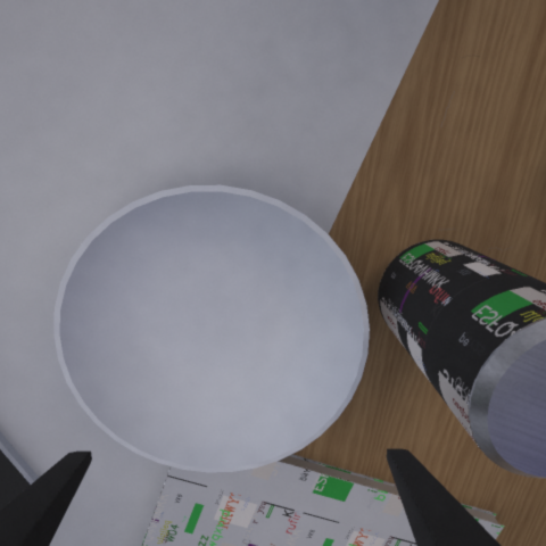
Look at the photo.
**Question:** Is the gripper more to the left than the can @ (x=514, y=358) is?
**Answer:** Yes.

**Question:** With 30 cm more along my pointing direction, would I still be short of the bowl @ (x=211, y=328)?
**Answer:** No.

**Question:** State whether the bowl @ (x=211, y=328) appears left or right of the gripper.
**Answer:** left

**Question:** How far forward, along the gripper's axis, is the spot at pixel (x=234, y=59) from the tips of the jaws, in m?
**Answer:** 0.12

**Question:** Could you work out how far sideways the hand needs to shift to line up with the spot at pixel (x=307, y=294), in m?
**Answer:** 0.03 to the right

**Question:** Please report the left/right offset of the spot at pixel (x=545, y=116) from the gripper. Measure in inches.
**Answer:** 6 to the right

